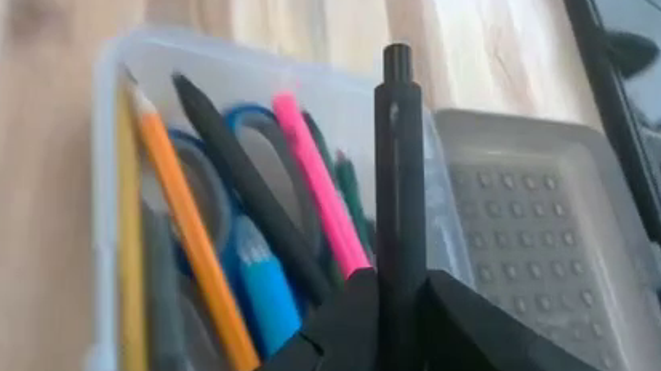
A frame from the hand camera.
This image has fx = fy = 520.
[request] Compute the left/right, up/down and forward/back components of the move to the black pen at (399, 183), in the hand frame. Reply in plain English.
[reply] In gripper coordinates, the offset from the fingertips to the black pen at (399, 183) is 0.1cm to the left, 2.3cm up and 0.1cm forward.
